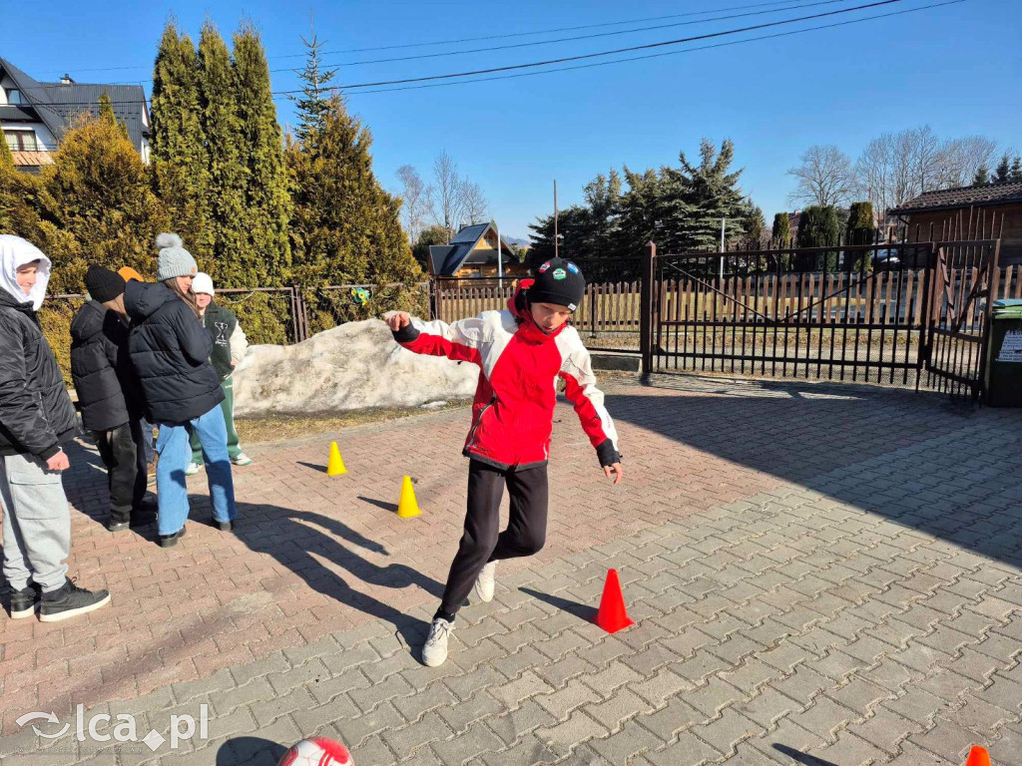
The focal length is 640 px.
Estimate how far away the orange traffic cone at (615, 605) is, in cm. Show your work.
Endpoints: (609, 568), (627, 628)
True span ≈ 33.6 cm
Span in the image = sqrt((627 - 609)^2 + (628 - 568)^2) = 63 px
Distance = focal length * true span / span in the image = 640 * 33.6 / 63 = 341.3 cm
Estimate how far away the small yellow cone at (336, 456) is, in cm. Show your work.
Endpoints: (331, 442), (343, 475)
True span ≈ 34.5 cm
Span in the image = sqrt((343 - 331)^2 + (475 - 442)^2) = 35 px
Distance = focal length * true span / span in the image = 640 * 34.5 / 35 = 630.9 cm
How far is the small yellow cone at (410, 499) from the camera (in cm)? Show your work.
Endpoints: (404, 475), (416, 516)
True span ≈ 35.1 cm
Span in the image = sqrt((416 - 404)^2 + (516 - 475)^2) = 43 px
Distance = focal length * true span / span in the image = 640 * 35.1 / 43 = 522.4 cm
